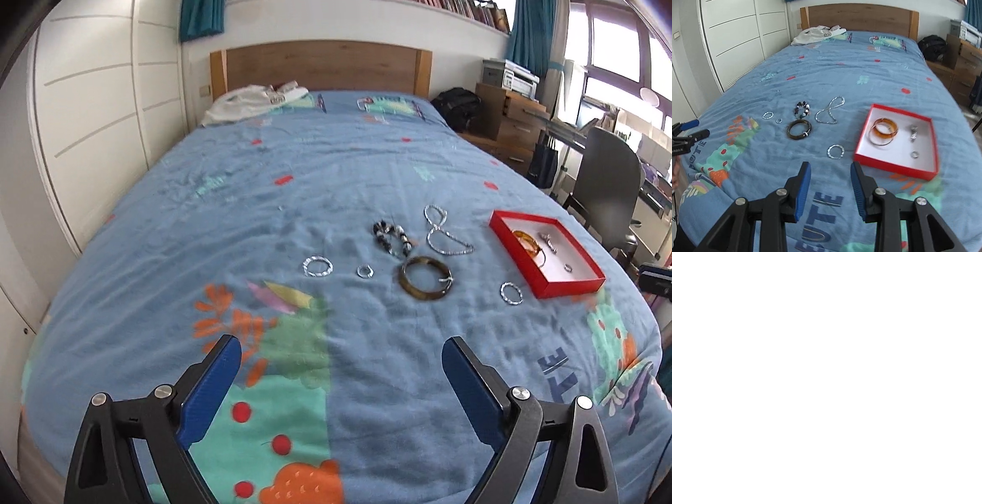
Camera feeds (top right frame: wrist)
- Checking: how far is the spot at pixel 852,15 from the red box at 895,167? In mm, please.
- 1843 mm or so.
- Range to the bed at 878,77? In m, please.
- That's 0.632 m.
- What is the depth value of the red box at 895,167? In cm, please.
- The red box at 895,167 sits about 26.9 cm away.
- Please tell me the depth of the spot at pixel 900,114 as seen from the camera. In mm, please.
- The depth is 401 mm.
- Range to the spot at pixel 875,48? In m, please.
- 1.050 m.
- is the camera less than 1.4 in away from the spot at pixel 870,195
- No.
